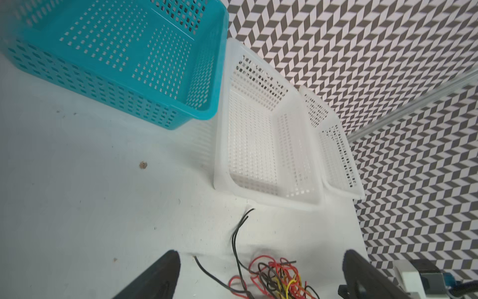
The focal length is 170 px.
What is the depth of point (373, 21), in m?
0.45
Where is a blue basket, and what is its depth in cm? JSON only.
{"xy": [137, 54], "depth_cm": 33.0}
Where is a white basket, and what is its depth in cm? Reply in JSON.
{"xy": [341, 176], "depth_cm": 63.4}
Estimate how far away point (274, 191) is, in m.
0.45
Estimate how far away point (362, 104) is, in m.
0.70
